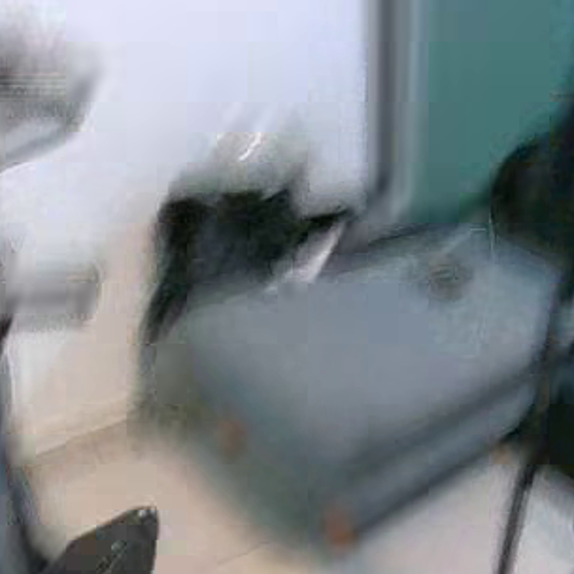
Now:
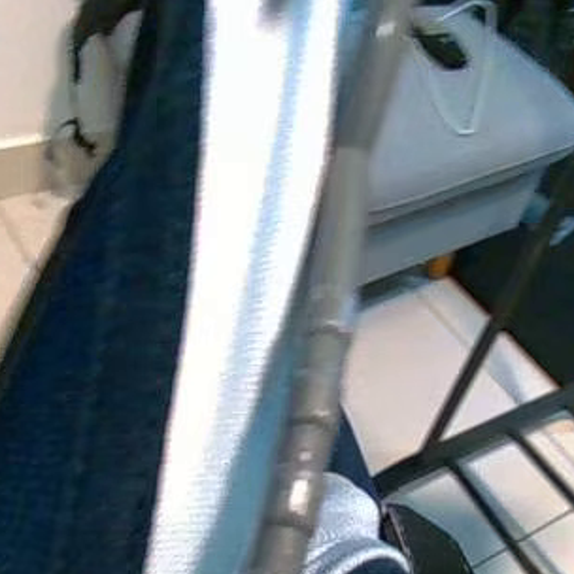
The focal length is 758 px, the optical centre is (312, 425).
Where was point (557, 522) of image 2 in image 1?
out of view
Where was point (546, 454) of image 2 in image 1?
out of view
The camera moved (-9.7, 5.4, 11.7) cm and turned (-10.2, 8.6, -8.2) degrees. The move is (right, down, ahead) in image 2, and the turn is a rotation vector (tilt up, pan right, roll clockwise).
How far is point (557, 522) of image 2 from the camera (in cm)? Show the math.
In image 1: out of view, so can't triangulate
Estimated depth ≈ 95.9 cm
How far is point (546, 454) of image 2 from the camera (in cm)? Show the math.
In image 1: out of view, so can't triangulate
Estimated depth ≈ 100.8 cm
